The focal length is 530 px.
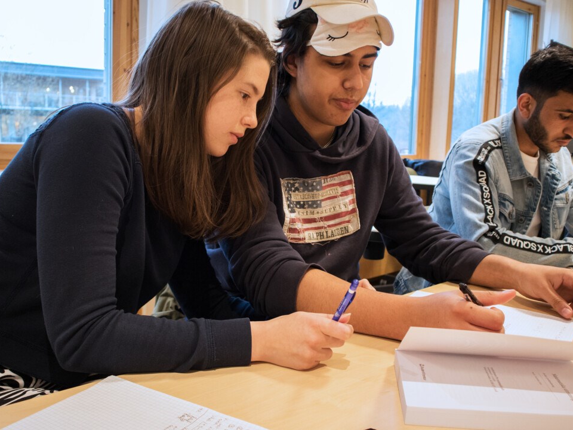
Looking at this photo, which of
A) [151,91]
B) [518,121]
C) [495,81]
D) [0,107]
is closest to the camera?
[151,91]

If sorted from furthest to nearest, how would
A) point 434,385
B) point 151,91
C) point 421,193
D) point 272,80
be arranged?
point 421,193, point 272,80, point 151,91, point 434,385

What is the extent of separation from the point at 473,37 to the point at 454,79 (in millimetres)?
558

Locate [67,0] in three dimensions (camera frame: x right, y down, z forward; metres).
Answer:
(-1.05, -1.02, 2.51)

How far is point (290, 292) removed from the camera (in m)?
0.96

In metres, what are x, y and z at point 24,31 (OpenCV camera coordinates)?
(-1.18, -0.82, 2.36)

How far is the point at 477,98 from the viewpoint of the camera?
16.7ft

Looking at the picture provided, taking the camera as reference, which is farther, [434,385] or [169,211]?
[169,211]

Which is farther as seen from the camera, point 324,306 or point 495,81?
point 495,81

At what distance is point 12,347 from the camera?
2.78ft

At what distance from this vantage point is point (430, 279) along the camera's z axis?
1.38 m

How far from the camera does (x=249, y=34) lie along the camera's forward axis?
956mm

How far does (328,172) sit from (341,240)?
6.8 inches

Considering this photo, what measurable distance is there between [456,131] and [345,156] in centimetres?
394

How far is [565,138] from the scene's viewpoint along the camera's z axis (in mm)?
1740

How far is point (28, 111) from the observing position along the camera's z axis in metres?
2.44

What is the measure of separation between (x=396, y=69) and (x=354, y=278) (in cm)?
333

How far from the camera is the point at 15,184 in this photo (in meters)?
0.82

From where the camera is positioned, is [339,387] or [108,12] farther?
[108,12]

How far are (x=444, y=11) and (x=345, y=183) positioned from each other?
12.4ft

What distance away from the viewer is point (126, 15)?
2.61 metres

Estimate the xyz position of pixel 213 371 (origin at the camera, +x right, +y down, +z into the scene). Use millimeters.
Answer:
(-104, 222, 747)

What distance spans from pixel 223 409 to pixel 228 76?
1.82ft
